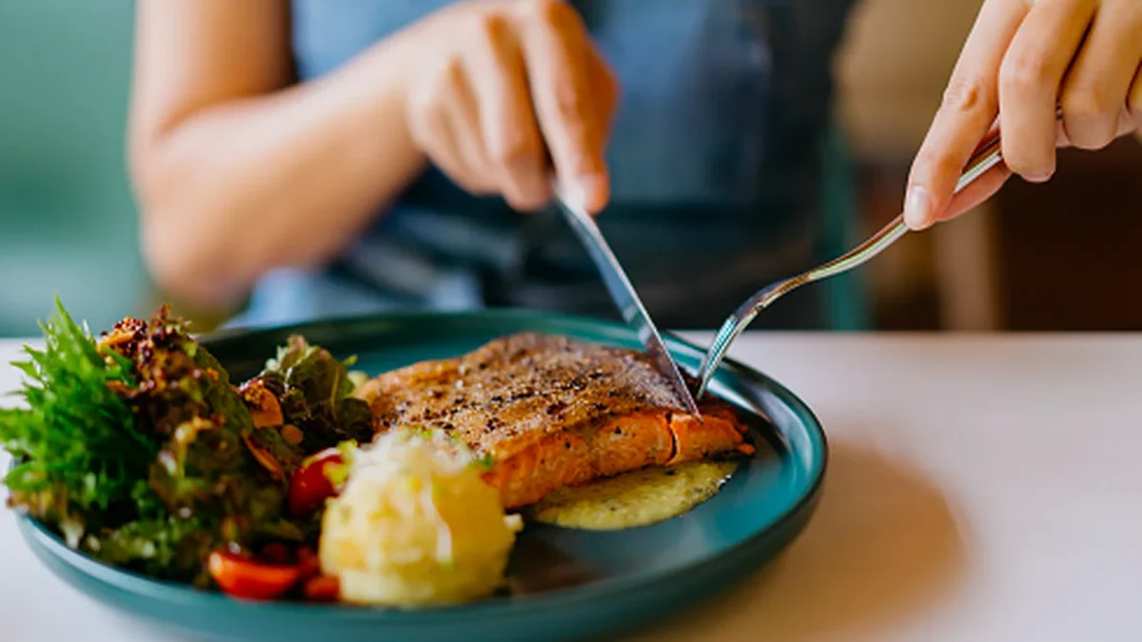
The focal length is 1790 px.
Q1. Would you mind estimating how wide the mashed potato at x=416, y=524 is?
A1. 5.5 cm

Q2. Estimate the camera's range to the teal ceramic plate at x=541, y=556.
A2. 54.8 cm

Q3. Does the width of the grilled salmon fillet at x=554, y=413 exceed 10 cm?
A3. no

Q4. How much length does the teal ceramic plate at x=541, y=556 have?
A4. 23.7 cm

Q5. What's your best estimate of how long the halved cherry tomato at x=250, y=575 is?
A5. 2.6 cm

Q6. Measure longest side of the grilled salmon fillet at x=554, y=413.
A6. 13.5 cm

